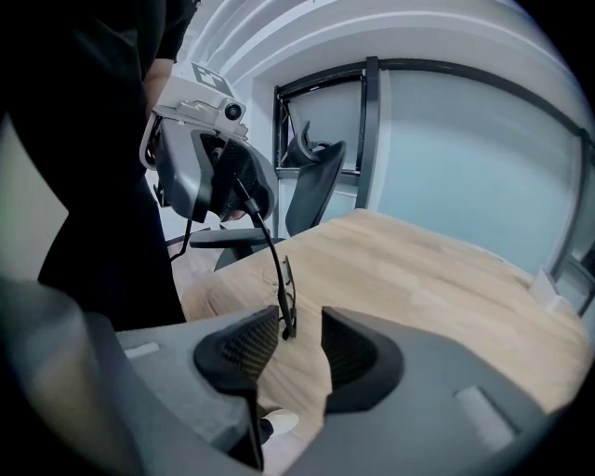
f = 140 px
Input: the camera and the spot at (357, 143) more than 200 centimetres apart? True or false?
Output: False.
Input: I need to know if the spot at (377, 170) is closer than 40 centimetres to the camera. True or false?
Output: False.
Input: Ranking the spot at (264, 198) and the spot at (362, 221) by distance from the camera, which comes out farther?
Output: Farther: the spot at (362, 221)
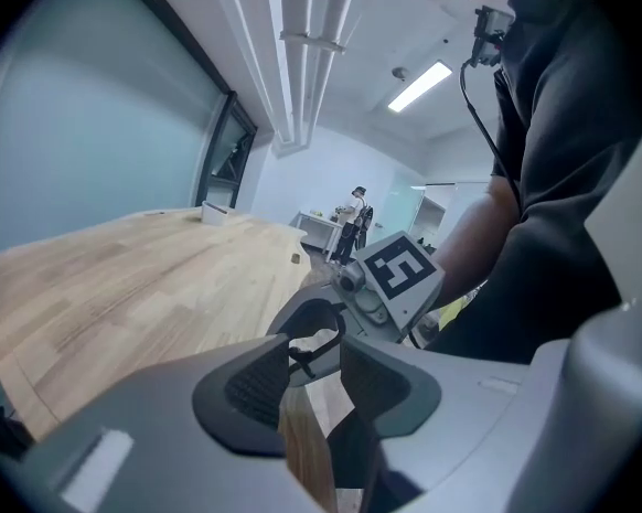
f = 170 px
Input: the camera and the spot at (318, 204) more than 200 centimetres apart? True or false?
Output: True.
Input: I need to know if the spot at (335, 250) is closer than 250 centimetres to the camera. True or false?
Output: False.
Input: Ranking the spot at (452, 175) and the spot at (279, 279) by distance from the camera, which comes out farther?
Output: Farther: the spot at (452, 175)
